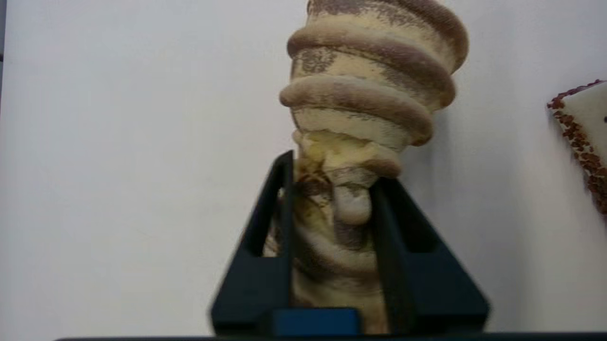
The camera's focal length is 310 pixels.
depth of the spot at pixel [579, 259]
I need it in mm. A rough figure will do.

The spot at pixel [579, 259] lies at roughly 129 mm from the camera.

How far off is the spot at pixel [496, 312] from whoever took this picture? I need it in mm. A rough figure will do.

The spot at pixel [496, 312] has a depth from the camera of 136 mm.

What's the camera's distance to the spot at pixel [164, 211]? I need it in mm. A rough figure will do.

In this image, the depth of the spot at pixel [164, 211] is roughly 191 mm.

Let me check the distance from the spot at pixel [579, 259] to the spot at pixel [400, 51]. I need it in mm. A rough figure will do.

The spot at pixel [400, 51] lies at a distance from the spot at pixel [579, 259] of about 122 mm.

whether the spot at pixel [47, 286] is farther from the viewer than the spot at pixel [265, 76]

Yes

Range to the spot at pixel [400, 51]? I need it in mm. A rough figure will do.

The spot at pixel [400, 51] lies at roughly 86 mm from the camera.

Where along the depth axis is the spot at pixel [190, 244], counting from the camera? I need it in mm. A rough figure will do.

Seen from the camera, the spot at pixel [190, 244] lies at a depth of 184 mm.

